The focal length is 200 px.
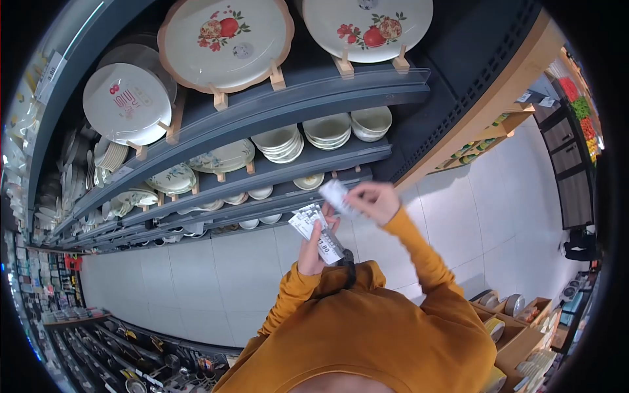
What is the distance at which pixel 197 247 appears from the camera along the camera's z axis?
5.225 feet

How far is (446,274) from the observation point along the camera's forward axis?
0.32 meters

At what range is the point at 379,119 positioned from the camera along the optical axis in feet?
1.69

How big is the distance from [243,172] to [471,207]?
1850 millimetres

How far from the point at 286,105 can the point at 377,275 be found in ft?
1.81

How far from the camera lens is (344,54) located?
0.24 m

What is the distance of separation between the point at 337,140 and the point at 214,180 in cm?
40.4

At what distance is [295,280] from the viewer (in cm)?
37.1

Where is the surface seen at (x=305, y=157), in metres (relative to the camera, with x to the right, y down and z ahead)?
(0.006, -0.123, 0.560)

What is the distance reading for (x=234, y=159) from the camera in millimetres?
581

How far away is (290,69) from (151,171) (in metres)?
0.35

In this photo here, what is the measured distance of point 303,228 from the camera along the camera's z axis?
370 millimetres

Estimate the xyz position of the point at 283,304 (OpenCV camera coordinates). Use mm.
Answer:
(-41, 218, 383)

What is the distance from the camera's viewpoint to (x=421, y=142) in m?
0.40

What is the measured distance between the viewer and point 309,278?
1.221 ft

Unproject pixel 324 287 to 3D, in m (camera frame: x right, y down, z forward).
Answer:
(0.060, 0.249, 0.536)

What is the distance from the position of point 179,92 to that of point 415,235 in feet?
1.79
